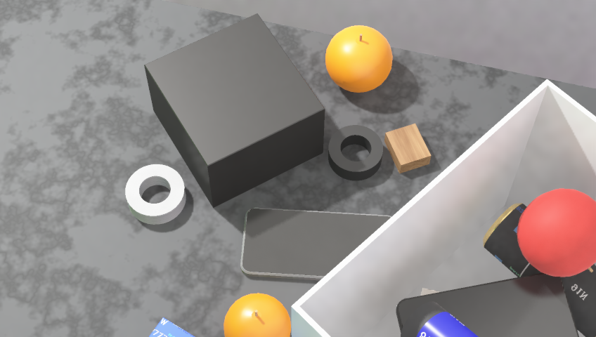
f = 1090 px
Please give distance of the box @ [236, 109] from the point at [379, 35]. Report lengths in centimeters. Number only. 18.5
What distance separates the box @ [236, 109] from the camera? Report lengths in centimeters. Number only. 107.1
Give me the range from the camera to the phone @ [301, 241]. Report lengths in centimeters. Number only. 108.7
Distance, the phone @ [301, 241] to the point at [280, 103]? Report lengths in centimeters. Number only. 13.8
